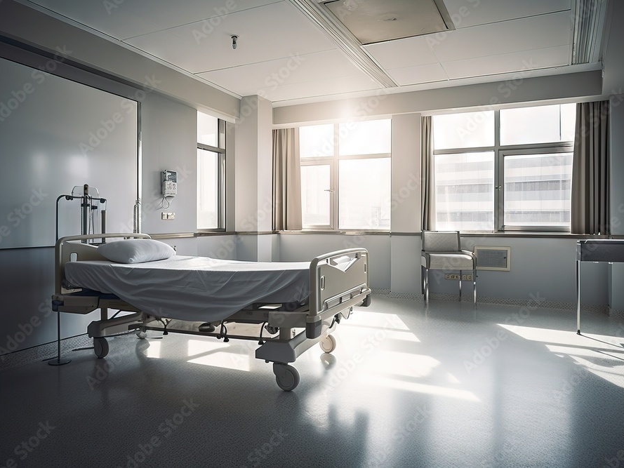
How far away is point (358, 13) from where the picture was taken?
12.1 feet

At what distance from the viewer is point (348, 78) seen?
5410mm

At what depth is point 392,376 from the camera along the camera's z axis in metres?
3.05

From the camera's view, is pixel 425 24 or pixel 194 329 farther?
pixel 425 24

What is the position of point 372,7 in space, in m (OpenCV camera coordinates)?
(0.48, -1.81, 3.57)

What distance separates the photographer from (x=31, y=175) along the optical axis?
3489 millimetres

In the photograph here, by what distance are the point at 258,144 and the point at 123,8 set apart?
2.81m

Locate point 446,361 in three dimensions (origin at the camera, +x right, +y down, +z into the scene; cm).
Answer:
(100, 96, 335)

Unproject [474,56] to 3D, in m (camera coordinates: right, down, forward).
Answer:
(1.69, -1.85, 4.69)

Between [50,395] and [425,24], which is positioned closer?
[50,395]

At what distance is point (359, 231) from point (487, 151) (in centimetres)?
205

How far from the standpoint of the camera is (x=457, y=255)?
17.7 ft

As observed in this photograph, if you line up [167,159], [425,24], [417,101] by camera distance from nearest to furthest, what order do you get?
1. [425,24]
2. [167,159]
3. [417,101]

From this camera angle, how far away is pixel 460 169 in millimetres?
6042

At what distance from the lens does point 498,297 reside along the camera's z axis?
5.76 m

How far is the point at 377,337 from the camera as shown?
411cm

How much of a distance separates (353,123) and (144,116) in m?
3.17

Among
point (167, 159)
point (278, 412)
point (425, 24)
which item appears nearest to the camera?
point (278, 412)

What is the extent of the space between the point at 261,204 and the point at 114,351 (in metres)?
3.01

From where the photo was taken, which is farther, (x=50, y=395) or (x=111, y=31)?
(x=111, y=31)

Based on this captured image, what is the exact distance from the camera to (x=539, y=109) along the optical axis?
5.70 meters

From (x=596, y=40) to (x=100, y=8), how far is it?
4.34 m

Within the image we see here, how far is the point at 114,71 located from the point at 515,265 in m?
5.05
